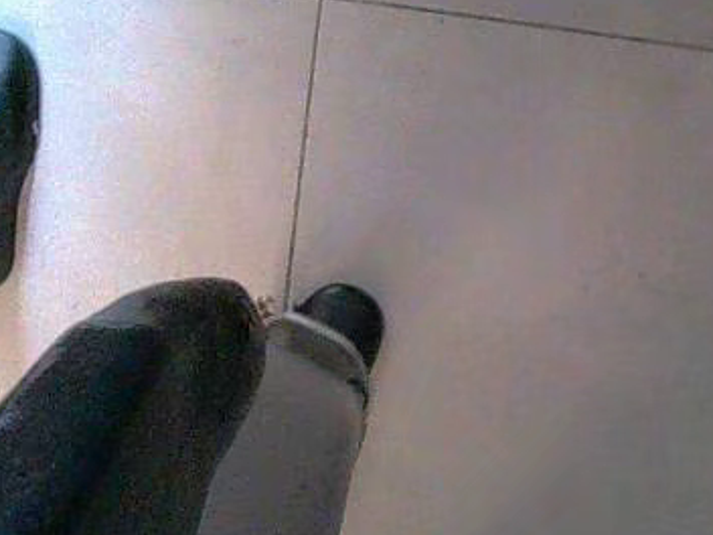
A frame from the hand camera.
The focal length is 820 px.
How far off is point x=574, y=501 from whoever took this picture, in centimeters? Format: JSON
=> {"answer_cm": 62.0}
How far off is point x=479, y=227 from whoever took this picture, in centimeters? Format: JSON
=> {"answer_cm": 58.9}
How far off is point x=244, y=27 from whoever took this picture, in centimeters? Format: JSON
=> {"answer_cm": 58.6}
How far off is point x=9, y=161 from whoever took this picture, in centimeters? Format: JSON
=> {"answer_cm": 59.3}
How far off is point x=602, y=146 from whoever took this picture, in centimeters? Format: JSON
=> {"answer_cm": 57.9}
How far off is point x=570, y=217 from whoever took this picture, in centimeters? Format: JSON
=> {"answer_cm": 58.1}
